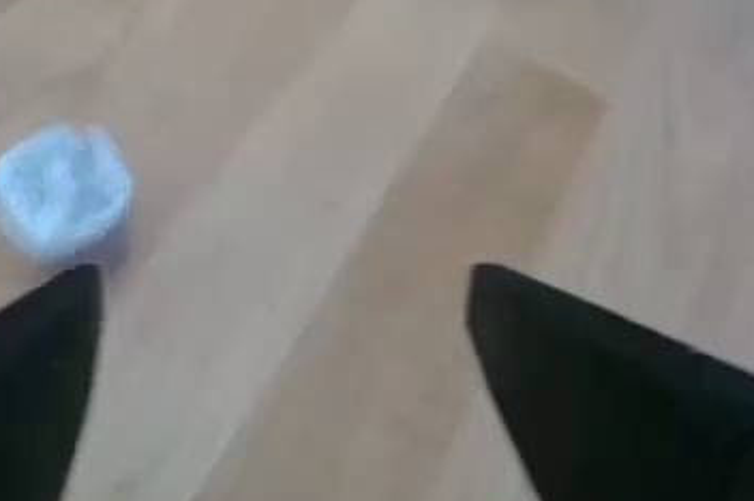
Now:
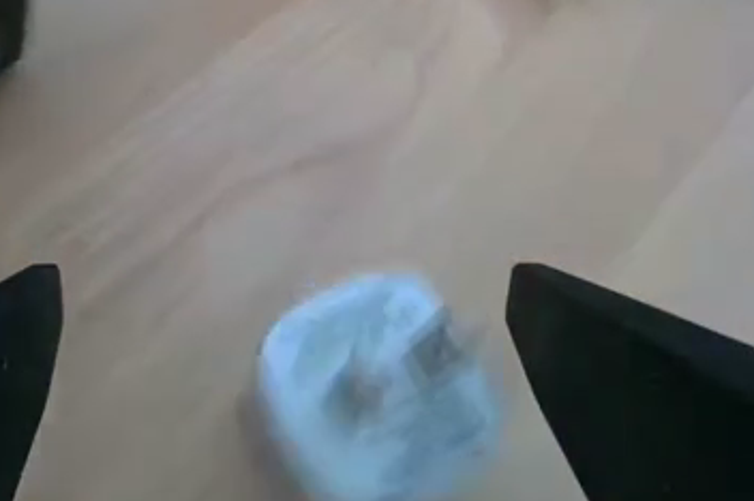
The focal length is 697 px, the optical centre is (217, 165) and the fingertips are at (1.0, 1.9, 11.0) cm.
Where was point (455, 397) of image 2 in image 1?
[99, 176]
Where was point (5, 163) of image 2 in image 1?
out of view
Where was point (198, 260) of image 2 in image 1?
out of view
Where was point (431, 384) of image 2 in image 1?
[86, 173]
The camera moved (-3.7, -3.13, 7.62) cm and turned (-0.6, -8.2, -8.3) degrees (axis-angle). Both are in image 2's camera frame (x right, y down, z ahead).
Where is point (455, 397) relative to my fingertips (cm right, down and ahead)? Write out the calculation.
Match in image 1: (99, 176)
Lens distortion: small
Without the rotation = (99, 176) rotated by (0.6, 8.2, 8.3) degrees = (200, 159)
Disparity in x = 200 - 455 = -255 px
Pixels from centre = 200 - 217 = -17 px
Depth = (focal length * move right - pixels from centre * move ahead) / disparity = (697 * (-3.7) - (-17) * 7.62) / (-255) = (-2578.9 - (-129.54)) / (-255) = -2449.36 / (-255) = 9.6 cm
Right of the camera = (x - centre x) * depth / focal length = (455 - 217) * 9.6 / 697 = 3.3 cm
Down from the camera = (y - centre y) * depth / focal length = (397 - 165) * 9.6 / 697 = 3.2 cm
Offset = (right, down, depth) - fingertips = (3.3, 3.2, 9.6) - (1.0, 1.9, 11.0) = (2.3, 1.3, -1.4) cm
Between the fingers? maybe
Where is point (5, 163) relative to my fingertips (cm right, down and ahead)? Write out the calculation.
Match in image 1: out of view, so can't triangulate
Depth: about 14.7 cm
Right of the camera = (x - centre x) * depth / focal length = (5 - 217) * 14.7 / 697 = -4.5 cm
Down from the camera = (y - centre y) * depth / focal length = (163 - 165) * 14.7 / 697 = 0.0 cm
Offset = (right, down, depth) - fingertips = (-4.5, 0.0, 14.7) - (1.0, 1.9, 11.0) = (-5.5, -1.9, 3.7) cm
Between the fingers? no
